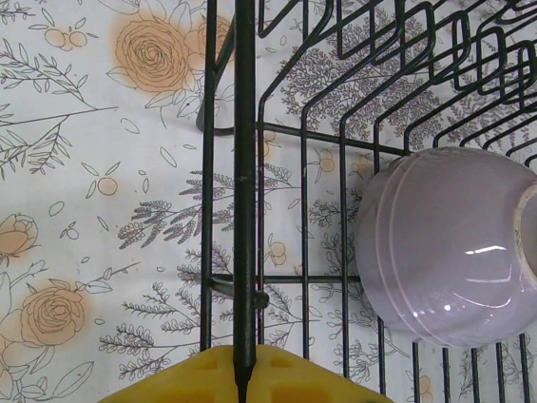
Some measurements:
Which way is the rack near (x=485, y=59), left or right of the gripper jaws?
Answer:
right
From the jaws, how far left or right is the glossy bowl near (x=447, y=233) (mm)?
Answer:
right by 87
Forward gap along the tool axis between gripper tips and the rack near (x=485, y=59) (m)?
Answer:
0.255
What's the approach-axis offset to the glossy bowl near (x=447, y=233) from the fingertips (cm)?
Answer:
7.0
